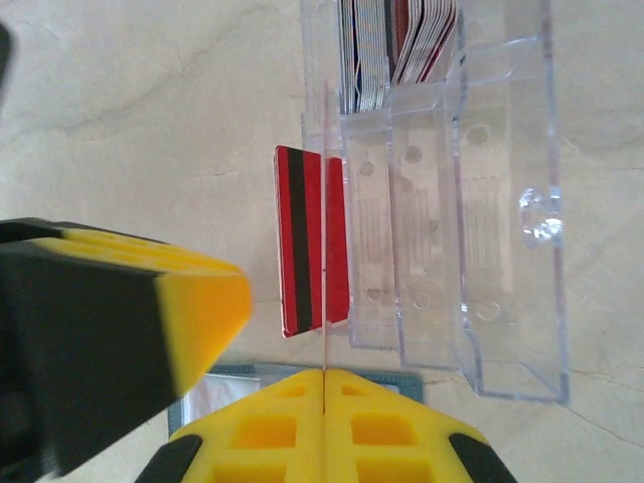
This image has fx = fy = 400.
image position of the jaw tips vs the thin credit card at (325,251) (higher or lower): Lower.
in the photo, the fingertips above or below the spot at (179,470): Above.
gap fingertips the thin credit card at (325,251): 10 centimeters.
